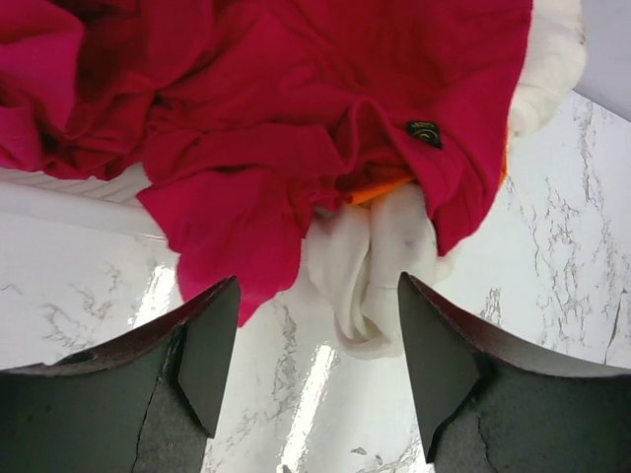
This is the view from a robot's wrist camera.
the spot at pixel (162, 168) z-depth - 0.200 meters
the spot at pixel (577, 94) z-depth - 0.392 meters
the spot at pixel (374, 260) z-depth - 0.201 meters
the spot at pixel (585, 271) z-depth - 0.393 meters
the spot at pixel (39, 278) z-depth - 0.271 meters
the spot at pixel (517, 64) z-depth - 0.205 meters
